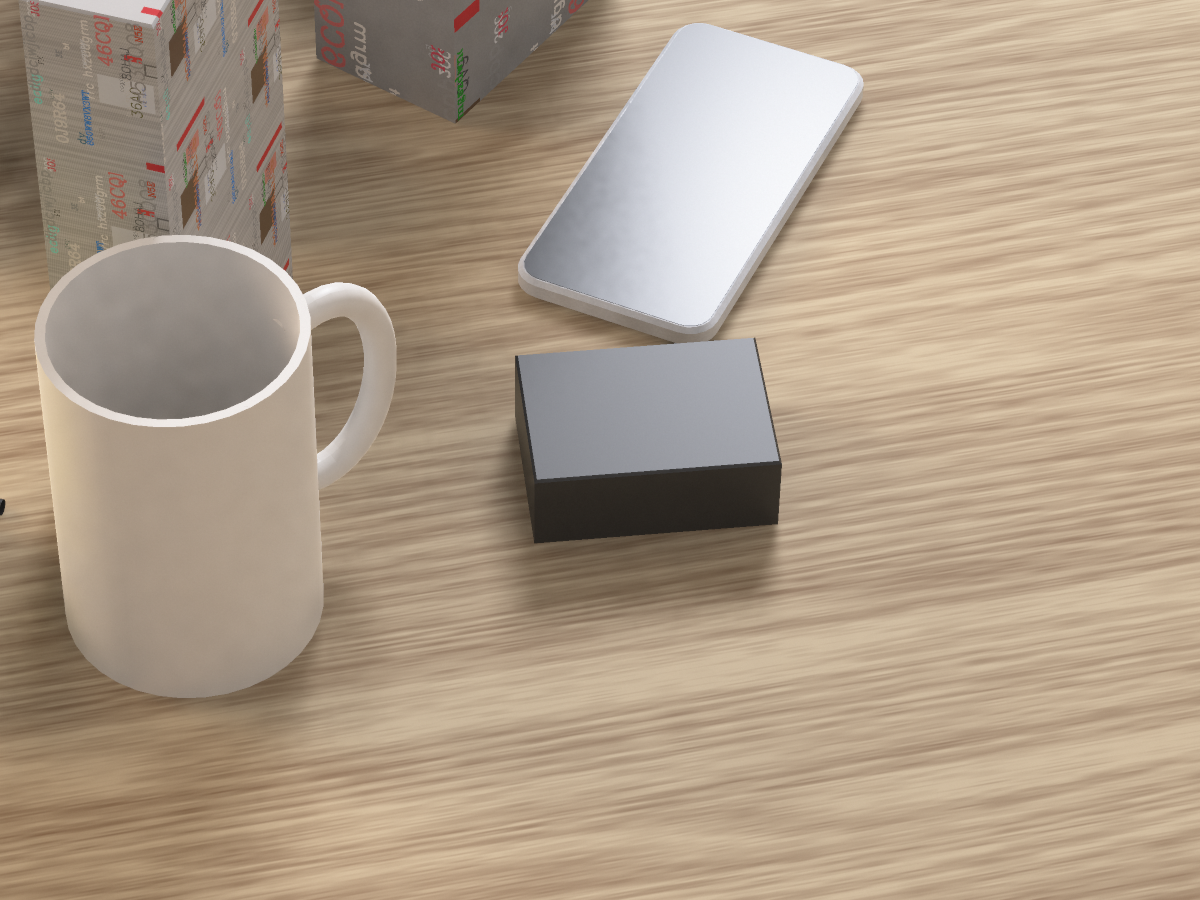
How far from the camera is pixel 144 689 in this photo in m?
1.23

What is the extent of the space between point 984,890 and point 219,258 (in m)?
0.28

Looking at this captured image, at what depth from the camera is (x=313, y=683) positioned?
1235 millimetres

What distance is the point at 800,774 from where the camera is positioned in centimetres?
121.3

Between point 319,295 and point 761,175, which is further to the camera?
point 761,175

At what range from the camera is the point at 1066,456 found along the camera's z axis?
1.30 m

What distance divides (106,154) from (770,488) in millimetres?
228

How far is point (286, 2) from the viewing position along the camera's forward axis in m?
1.45

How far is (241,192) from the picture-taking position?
4.160 ft

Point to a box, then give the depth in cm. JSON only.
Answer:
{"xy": [646, 440], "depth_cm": 126.7}

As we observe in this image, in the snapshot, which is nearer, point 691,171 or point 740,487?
point 740,487

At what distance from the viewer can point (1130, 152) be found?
4.606ft

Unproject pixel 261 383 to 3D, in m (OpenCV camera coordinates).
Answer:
(-0.100, -0.020, 1.231)

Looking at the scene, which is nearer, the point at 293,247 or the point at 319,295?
the point at 319,295

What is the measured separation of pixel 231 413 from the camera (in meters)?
1.15

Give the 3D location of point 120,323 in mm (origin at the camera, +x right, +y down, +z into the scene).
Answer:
(-139, -37, 1216)

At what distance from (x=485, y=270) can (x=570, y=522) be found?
12.4cm

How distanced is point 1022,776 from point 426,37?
1.122ft
